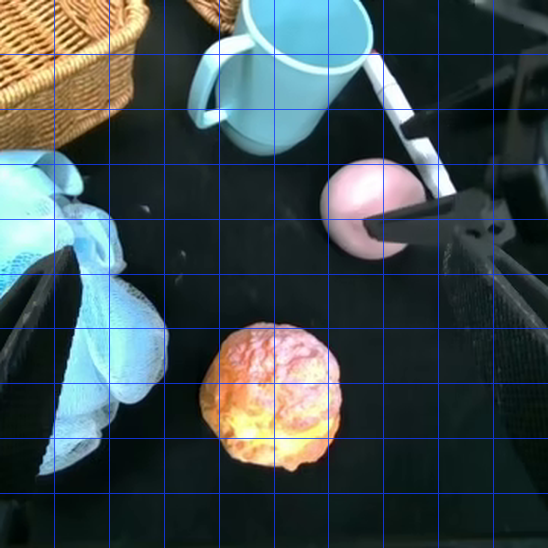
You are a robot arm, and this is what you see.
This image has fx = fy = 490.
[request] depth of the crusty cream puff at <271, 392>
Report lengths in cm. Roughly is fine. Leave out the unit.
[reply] 24
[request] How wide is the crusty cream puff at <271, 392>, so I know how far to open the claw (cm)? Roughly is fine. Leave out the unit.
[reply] 7
